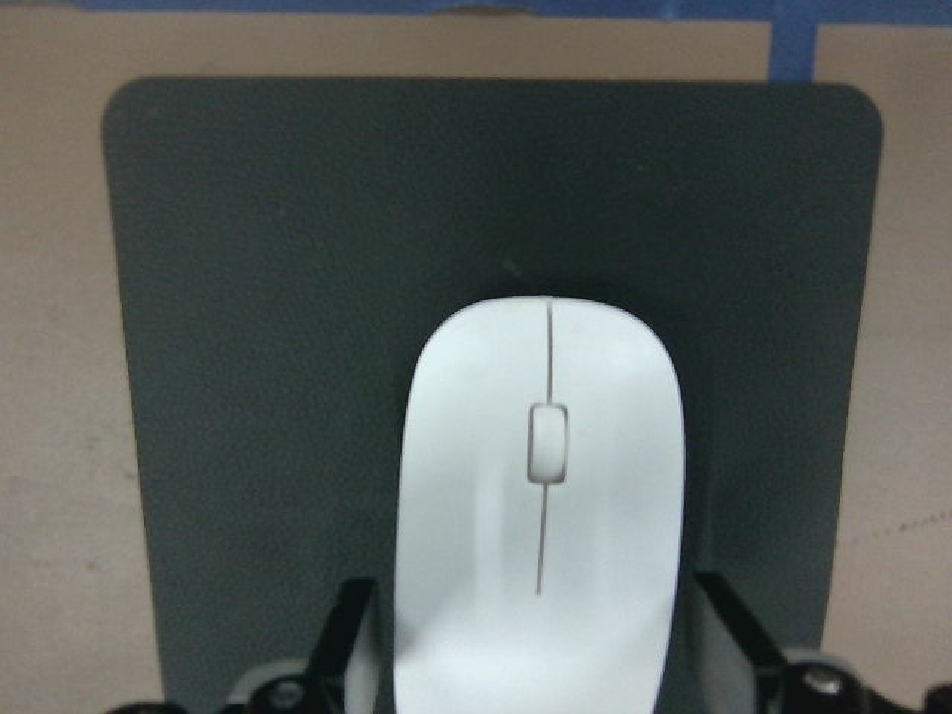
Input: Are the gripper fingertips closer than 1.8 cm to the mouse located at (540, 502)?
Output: No.
